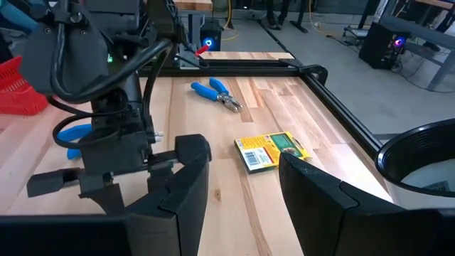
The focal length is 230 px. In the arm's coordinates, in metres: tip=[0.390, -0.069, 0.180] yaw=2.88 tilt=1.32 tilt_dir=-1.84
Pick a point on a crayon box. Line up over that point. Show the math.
Crayon box: pixel (271, 151)
Spot straight below the gripper: below the picture
Gap right in the picture ≈ 0.070 m
Gap up in the picture ≈ 0.219 m
Picture right, in the arm's axes = (cos(yaw), sin(yaw)) = (cos(2.88), sin(2.88)) = (-0.966, 0.259)
Picture up, in the arm's axes = (-sin(yaw), cos(yaw)) = (-0.259, -0.966)
Move = gap right × picture right + gap up × picture up = 0.070 × (-0.966, 0.259) + 0.219 × (-0.259, -0.966) = (-0.124, -0.193) m
Target = tip + move = (0.390, -0.069) + (-0.124, -0.193) = (0.266, -0.262) m
Distance to move = √((-0.124)² + (-0.193)²) = 0.229 m
Lined up to begin with (within 0.02 m)? 0.229 ≥ 0.02, so no
